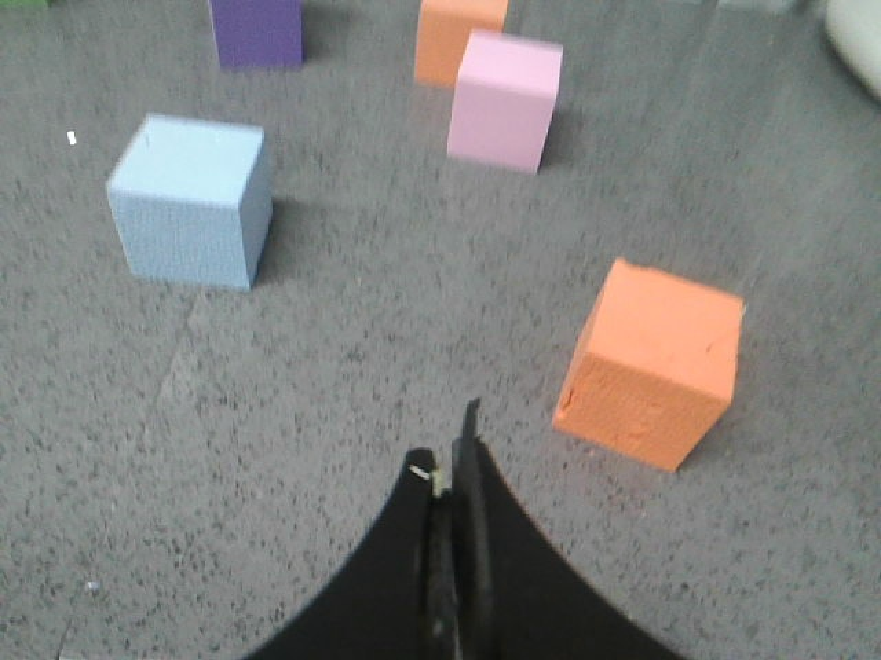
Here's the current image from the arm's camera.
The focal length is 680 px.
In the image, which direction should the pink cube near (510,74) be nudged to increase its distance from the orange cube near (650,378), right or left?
left
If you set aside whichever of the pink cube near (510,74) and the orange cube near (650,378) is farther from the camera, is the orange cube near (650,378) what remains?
yes
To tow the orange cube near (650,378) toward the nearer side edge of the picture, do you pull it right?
yes
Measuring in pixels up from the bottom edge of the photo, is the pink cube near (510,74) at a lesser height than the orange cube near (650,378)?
no
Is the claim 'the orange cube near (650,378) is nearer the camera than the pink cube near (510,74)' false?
no
